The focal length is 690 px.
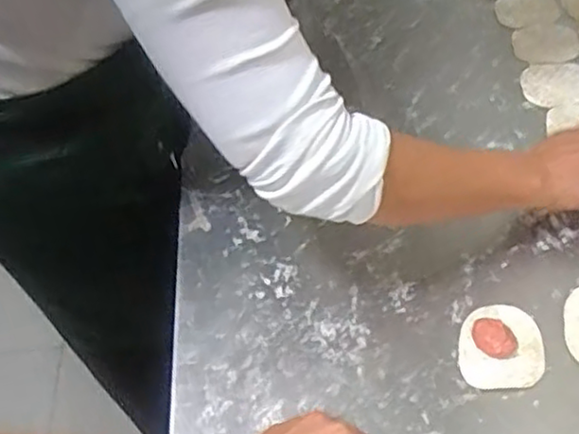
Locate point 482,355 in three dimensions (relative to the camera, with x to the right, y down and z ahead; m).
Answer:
(0.167, 0.119, 0.589)

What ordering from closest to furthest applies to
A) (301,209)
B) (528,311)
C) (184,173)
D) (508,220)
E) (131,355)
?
(301,209) < (528,311) < (508,220) < (184,173) < (131,355)

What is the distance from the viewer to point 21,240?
77.7cm

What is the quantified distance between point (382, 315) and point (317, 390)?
0.09 metres

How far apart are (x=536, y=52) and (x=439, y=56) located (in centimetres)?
12.2

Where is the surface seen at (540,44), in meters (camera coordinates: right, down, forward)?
(0.317, -0.218, 0.852)

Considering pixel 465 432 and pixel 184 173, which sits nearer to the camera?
pixel 465 432

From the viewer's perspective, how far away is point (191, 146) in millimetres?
785

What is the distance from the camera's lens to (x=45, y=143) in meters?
0.66

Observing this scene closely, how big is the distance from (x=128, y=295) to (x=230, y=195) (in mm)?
224

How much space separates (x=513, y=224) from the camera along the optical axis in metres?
0.68

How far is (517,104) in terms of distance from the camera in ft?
2.58

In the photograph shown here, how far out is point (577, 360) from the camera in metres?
0.57

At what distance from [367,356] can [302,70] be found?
259 mm

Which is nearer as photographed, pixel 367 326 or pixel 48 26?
pixel 48 26

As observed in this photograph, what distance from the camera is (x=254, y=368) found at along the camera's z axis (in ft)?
2.01

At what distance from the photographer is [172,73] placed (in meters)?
0.47

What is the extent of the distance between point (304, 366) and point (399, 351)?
0.08 m

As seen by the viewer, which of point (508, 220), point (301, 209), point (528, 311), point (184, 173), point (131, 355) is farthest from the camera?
point (131, 355)

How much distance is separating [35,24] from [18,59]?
5.3 cm

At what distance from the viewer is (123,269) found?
82.6cm

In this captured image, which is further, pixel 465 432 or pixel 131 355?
pixel 131 355

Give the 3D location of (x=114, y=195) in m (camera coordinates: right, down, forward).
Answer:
(-0.181, -0.023, 0.738)
